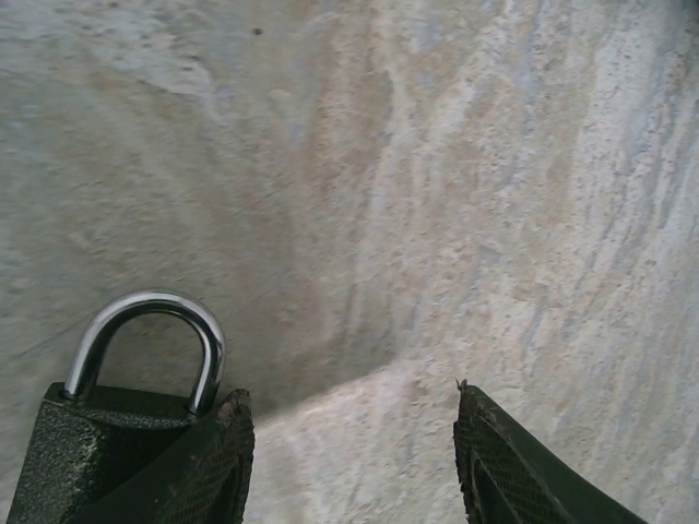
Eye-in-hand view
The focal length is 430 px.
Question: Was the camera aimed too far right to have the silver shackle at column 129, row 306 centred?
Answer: Yes

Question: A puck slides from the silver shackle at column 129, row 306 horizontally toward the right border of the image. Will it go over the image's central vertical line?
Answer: Yes

